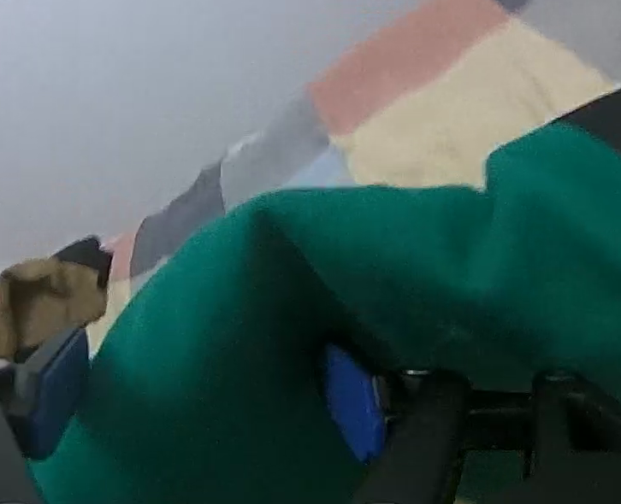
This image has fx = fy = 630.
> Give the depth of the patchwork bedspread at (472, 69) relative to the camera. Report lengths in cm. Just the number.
59.0
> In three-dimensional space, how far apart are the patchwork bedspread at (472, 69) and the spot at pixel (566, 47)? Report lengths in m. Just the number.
0.109
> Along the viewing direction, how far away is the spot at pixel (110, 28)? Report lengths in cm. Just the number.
182.8
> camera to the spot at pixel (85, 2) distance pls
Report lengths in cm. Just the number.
177.5
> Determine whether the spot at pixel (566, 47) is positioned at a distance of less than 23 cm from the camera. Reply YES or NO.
NO.
